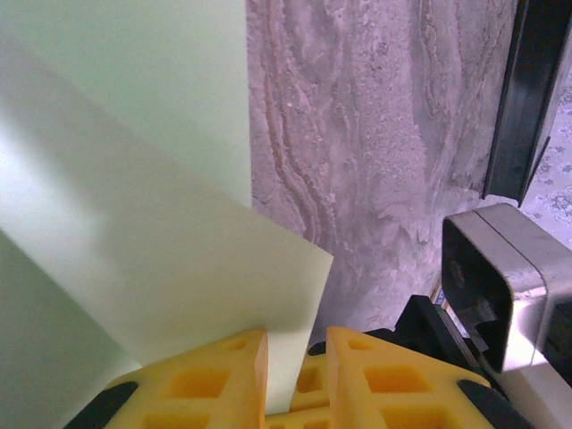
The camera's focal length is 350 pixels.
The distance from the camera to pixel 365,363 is 7.0 centimetres.
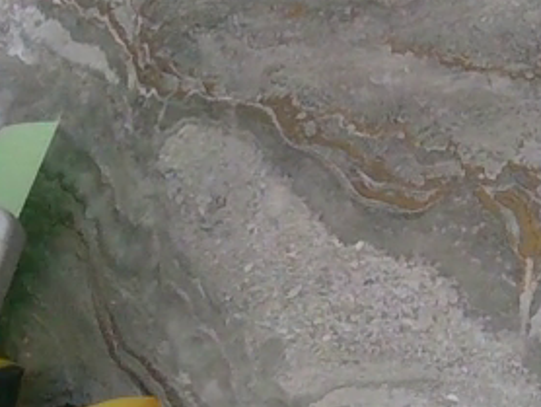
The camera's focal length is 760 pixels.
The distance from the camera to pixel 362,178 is 26.2 centimetres.
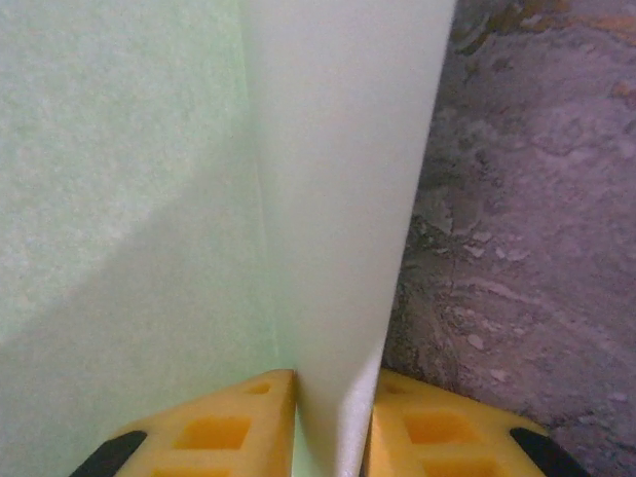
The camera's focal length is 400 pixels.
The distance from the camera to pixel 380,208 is 6.8 centimetres.
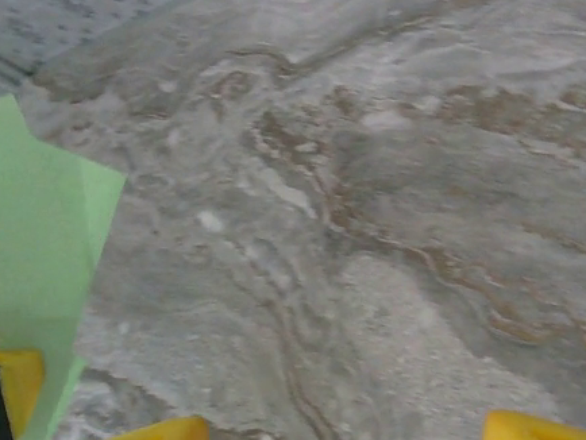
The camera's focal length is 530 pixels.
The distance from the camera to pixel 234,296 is 37.2 centimetres.
